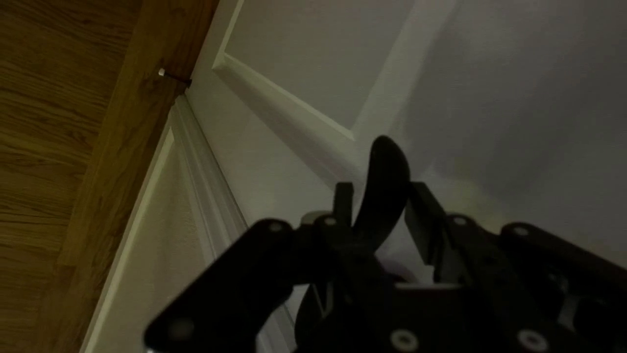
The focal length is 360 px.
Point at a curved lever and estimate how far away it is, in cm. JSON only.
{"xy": [384, 181], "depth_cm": 16.4}
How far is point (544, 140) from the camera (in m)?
0.171
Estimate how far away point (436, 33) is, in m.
0.249
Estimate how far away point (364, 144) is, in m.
0.280
